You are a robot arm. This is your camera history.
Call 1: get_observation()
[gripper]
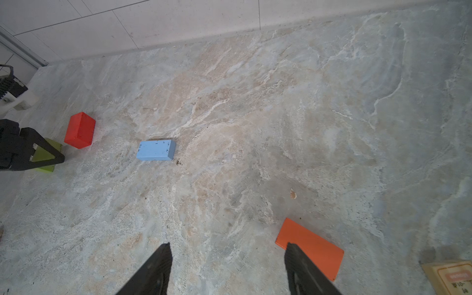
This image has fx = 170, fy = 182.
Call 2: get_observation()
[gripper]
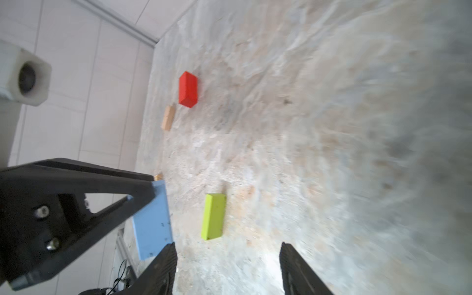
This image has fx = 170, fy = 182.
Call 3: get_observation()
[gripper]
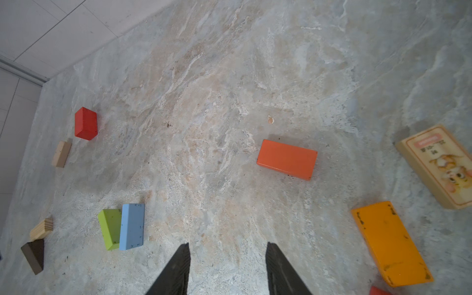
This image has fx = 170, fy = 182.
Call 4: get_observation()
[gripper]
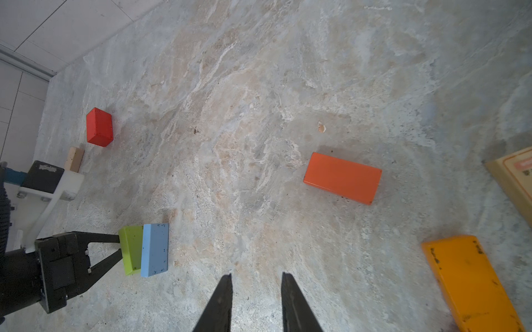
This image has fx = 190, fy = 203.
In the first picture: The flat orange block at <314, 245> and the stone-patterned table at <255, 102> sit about 204 mm from each other.
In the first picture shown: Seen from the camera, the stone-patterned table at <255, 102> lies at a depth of 273 mm.
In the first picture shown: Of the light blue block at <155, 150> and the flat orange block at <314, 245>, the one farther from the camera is the light blue block.
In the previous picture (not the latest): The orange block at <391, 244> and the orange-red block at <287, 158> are 106 mm apart.
